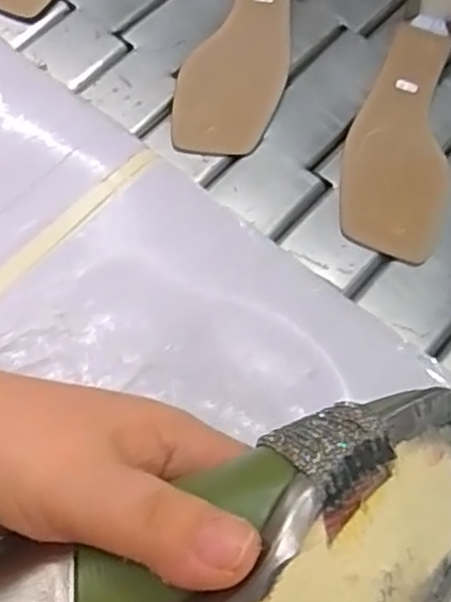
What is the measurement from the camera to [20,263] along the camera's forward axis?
15.69 inches

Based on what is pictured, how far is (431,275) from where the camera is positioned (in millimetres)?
458

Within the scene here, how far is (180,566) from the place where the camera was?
0.577 feet

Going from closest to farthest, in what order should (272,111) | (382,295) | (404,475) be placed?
1. (404,475)
2. (382,295)
3. (272,111)

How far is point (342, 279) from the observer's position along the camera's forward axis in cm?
45.6

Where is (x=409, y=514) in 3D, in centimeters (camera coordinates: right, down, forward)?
(5.6, 6.5, 21.1)

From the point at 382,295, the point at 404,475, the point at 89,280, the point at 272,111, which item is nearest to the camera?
the point at 404,475

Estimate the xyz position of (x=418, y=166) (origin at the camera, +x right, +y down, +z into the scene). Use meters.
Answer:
(0.137, -0.096, 0.492)

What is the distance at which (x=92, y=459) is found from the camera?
7.95 inches

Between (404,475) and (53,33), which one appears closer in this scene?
(404,475)

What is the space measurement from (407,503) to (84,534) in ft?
0.32

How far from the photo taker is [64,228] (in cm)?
40.7

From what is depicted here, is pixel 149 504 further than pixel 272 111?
No

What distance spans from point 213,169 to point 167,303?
13.2cm

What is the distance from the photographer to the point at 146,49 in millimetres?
528

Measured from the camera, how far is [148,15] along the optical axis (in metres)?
0.54

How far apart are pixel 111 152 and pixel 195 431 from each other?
0.25m

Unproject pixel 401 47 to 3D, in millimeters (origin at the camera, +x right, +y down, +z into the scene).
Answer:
(130, -188, 511)

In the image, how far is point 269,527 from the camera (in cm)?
18.3

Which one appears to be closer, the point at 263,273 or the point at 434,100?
the point at 263,273

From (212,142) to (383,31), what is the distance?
0.566ft

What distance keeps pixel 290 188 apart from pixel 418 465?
0.30 m

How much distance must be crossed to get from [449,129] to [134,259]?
261 mm
